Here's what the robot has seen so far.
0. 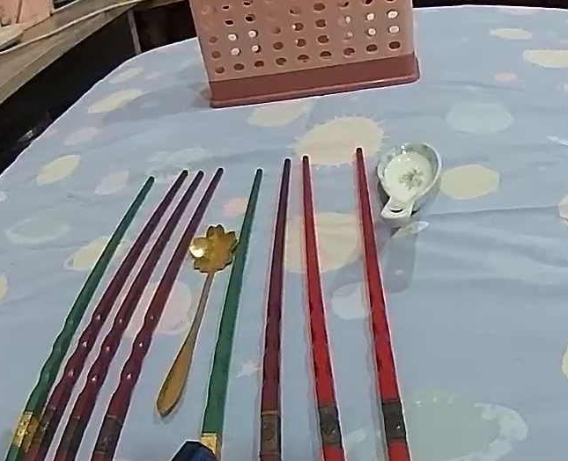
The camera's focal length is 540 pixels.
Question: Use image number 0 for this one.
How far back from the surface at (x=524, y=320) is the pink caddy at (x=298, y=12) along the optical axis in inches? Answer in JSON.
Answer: {"answer_in": 8.2}

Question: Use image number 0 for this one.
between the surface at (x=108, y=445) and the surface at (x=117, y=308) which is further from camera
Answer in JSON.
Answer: {"answer": "surface at (x=117, y=308)"}

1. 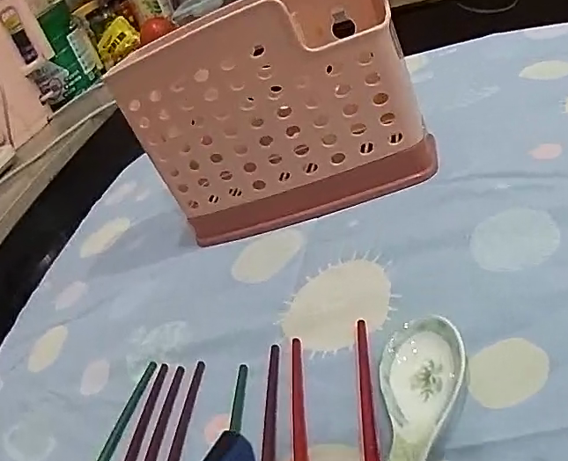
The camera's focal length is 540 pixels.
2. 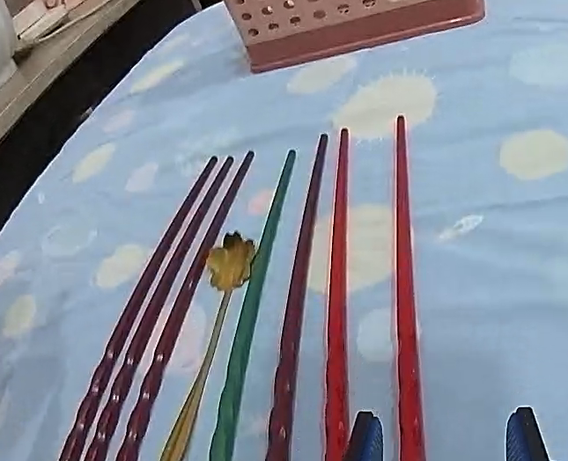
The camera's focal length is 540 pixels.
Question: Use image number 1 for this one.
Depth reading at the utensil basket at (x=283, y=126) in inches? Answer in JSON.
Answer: {"answer_in": 13.3}

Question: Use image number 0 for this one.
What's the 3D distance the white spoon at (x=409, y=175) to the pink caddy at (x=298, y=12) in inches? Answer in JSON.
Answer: {"answer_in": 7.4}

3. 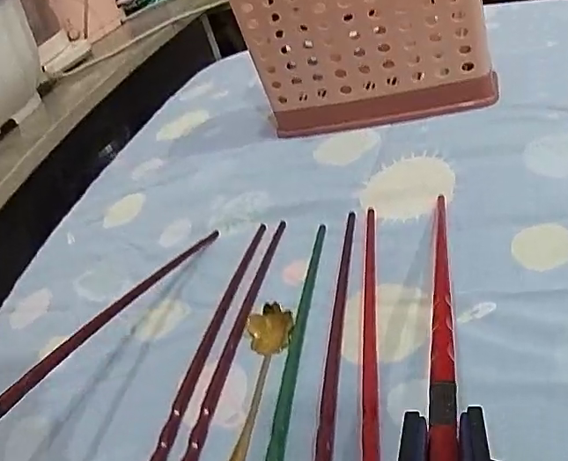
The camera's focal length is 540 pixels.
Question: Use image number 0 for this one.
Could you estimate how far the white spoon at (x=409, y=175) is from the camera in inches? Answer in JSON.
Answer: {"answer_in": 12.6}

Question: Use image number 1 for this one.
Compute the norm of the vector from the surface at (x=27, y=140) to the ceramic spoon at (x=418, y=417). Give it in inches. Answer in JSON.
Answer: {"answer_in": 33.5}

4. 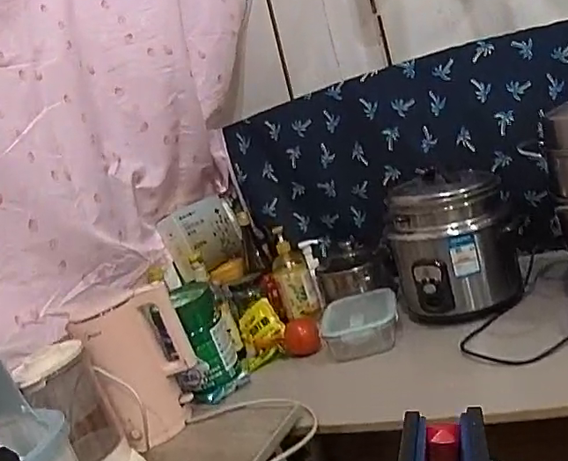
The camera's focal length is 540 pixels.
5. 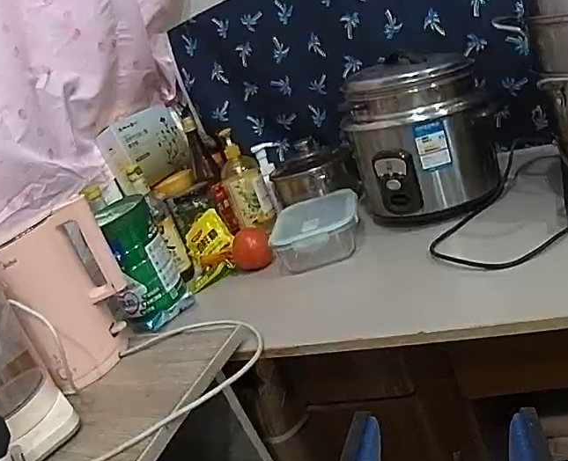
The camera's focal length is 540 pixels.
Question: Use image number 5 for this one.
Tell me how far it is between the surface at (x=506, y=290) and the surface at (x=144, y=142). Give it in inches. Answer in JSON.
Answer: {"answer_in": 34.7}

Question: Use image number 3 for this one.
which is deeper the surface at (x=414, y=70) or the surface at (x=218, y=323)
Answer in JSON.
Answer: {"answer": "surface at (x=414, y=70)"}

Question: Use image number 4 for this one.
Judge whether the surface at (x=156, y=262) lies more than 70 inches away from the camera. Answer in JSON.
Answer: {"answer": false}

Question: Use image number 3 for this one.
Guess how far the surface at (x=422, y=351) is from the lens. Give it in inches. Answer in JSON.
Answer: {"answer_in": 9.5}

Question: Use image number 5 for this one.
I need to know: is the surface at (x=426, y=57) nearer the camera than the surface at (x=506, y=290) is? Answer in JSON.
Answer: {"answer": false}

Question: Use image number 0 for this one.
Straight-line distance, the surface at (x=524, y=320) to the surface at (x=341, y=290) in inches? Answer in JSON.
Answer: {"answer_in": 3.4}

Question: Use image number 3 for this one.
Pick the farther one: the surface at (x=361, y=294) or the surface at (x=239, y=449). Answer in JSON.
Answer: {"answer": "surface at (x=361, y=294)"}

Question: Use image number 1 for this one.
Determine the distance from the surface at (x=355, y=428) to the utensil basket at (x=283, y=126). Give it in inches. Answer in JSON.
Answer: {"answer_in": 7.6}

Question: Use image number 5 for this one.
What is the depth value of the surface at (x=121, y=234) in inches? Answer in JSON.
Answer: {"answer_in": 34.0}

